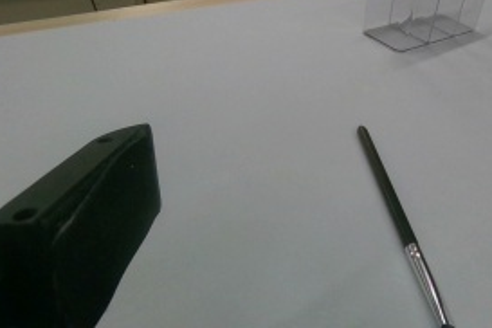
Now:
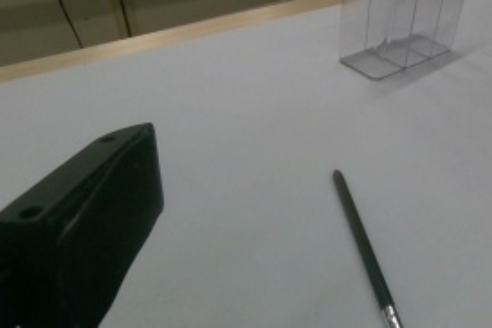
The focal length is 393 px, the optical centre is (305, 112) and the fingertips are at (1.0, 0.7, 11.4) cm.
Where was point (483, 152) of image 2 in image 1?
out of view
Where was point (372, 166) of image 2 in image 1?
[396, 127]
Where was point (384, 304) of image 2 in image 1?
[407, 241]
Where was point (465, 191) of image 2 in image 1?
[487, 155]
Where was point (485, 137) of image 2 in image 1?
out of view
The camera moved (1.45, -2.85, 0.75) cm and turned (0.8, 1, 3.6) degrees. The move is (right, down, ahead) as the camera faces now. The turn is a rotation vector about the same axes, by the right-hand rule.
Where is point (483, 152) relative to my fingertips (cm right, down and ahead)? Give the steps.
In image 1: out of view, so can't triangulate
Estimated depth ≈ 29.6 cm
Right of the camera ≈ 13.6 cm
Down from the camera ≈ 3.0 cm
Offset = (right, down, depth) − fingertips = (13.6, 3.0, 29.6) − (1.0, 0.7, 11.4) = (12.6, 2.3, 18.2) cm
Between the fingers? no
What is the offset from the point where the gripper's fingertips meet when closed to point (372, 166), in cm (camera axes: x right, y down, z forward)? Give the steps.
In image 1: (396, 127)
Lens distortion: small
Without the rotation = (396, 127) rotated by (-0.8, -1, -3.6) degrees = (390, 127)
Disparity in y = 127 − 166 = -39 px
Pixels from centre = 127 − 112 = 15 px
Depth = (focal length × move down − pixels from centre × move ahead) ÷ disparity = (393 × (-2.85) − 15 × 0.75) ÷ (-39) = (-1120.05 − 11.25) ÷ (-39) = -1131.3 ÷ (-39) = 29.0 cm
Right of the camera = (x − centre x) × depth ÷ focal length = (372 − 305) × 29.0 ÷ 393 = 4.9 cm
Down from the camera = (y − centre y) × depth ÷ focal length = (166 − 112) × 29.0 ÷ 393 = 4.0 cm
Offset = (right, down, depth) − fingertips = (4.9, 4.0, 29.0) − (1.0, 0.7, 11.4) = (3.9, 3.3, 17.6) cm
Between the fingers? no
